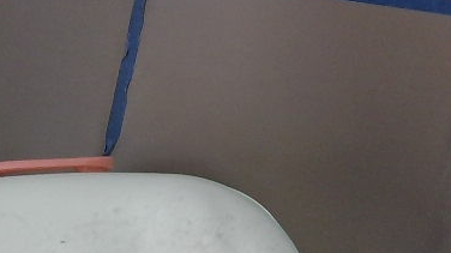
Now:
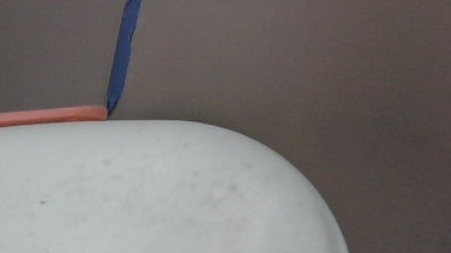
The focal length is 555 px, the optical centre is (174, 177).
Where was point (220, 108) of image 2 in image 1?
[206, 152]
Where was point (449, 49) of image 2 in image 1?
[407, 103]
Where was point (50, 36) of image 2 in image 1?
[54, 86]
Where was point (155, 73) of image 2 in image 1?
[148, 121]
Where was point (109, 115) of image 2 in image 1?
[107, 158]
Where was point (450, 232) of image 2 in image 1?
out of view
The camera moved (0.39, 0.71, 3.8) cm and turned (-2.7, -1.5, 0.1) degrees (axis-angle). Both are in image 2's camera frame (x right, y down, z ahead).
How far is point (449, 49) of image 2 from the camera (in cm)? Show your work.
Same point in image 1: (407, 103)
Lens distortion: small
With the camera's turn undone = (407, 103) rotated by (2.7, 1.5, -0.1) degrees = (426, 75)
Parallax in y = 75 - 49 = 26 px
Pixels from centre = 75 - 177 = -102 px
Depth = (focal length · move down - pixels from centre · move ahead) / parallax = (555 · 0.71 - (-102) · 3.8) / 26 = (394.05 - (-387.6)) / 26 = 781.65 / 26 = 30.1 cm
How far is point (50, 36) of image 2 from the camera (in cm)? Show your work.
Same point in image 1: (54, 86)
Lens distortion: small
With the camera's turn undone = (54, 86) rotated by (2.7, 1.5, -0.1) degrees = (68, 60)
Parallax in y = 60 - 36 = 24 px
Pixels from centre = 60 - 177 = -117 px
Depth = (focal length · move down - pixels from centre · move ahead) / parallax = (555 · 0.71 - (-117) · 3.8) / 24 = (394.05 - (-444.6)) / 24 = 838.65 / 24 = 34.9 cm
